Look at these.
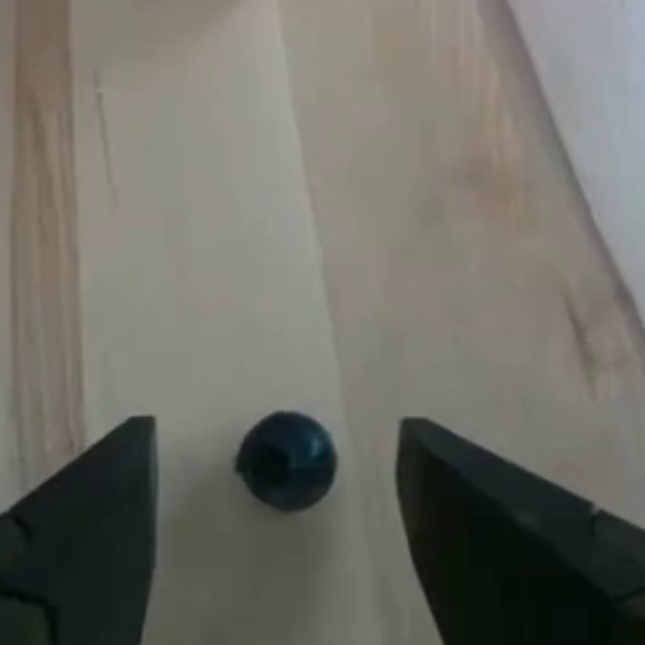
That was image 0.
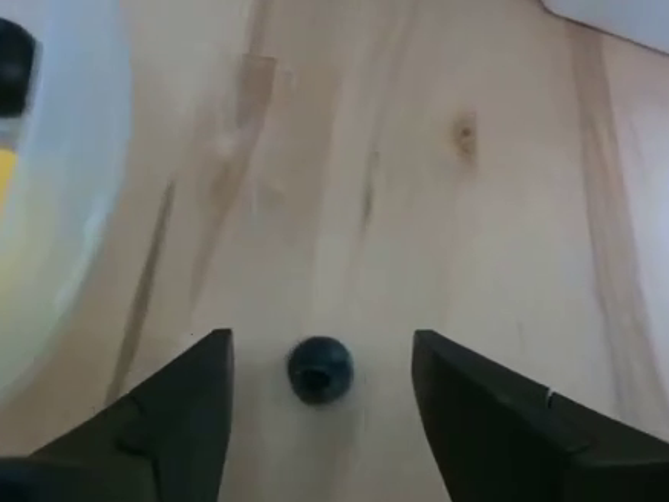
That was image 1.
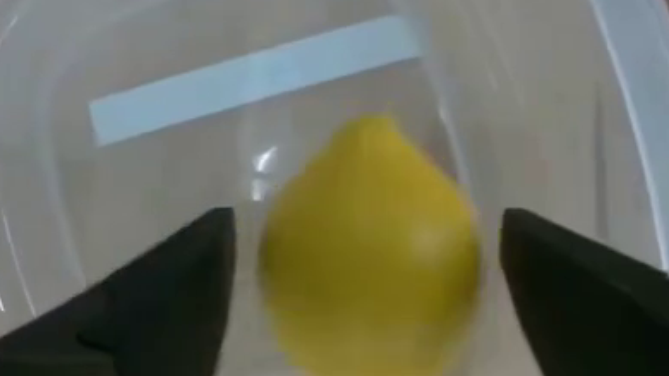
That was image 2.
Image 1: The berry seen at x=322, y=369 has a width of 15 mm.
